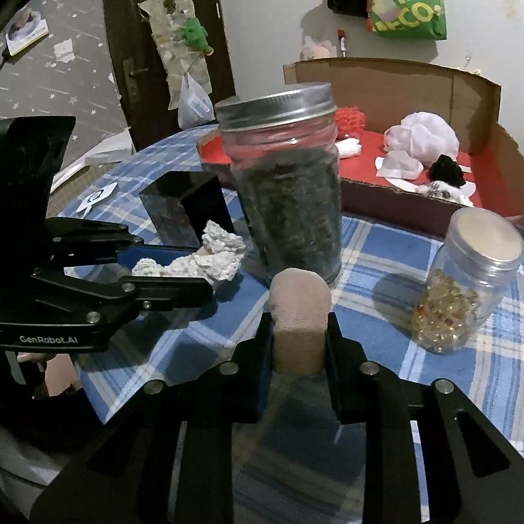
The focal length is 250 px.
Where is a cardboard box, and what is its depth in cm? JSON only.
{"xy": [389, 90], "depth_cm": 32.1}
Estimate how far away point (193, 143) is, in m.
0.48
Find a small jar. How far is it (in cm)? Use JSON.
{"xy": [476, 264], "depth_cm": 8.1}
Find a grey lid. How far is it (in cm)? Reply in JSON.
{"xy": [299, 102], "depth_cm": 8.2}
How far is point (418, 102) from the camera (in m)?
0.31
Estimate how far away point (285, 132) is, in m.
0.09
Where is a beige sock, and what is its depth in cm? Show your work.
Location: (299, 295)
Opposite edges: (274, 321), (327, 321)
Size in pixels = 327 - 274 = 53 px
Real size: about 2.2 cm
Depth = focal length * real size / size in pixels = 250 * 2.2 / 53 = 10.4 cm
